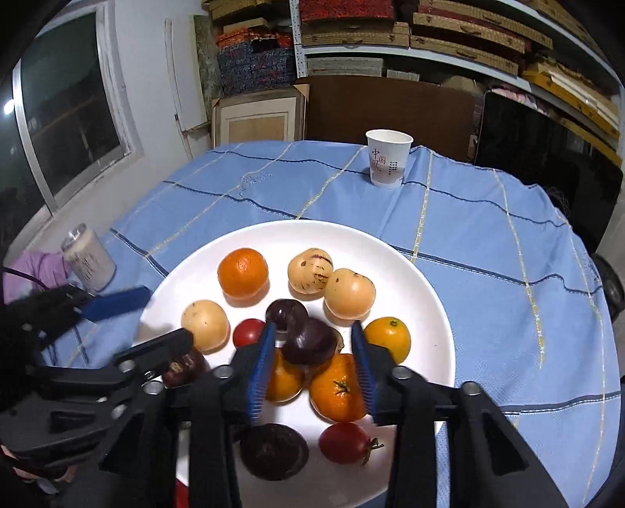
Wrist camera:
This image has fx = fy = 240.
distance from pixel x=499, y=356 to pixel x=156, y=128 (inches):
62
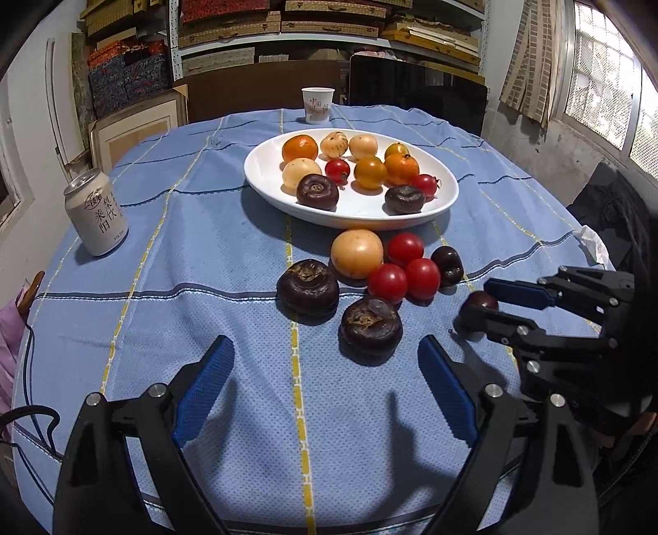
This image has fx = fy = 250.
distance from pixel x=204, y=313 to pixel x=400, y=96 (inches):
58
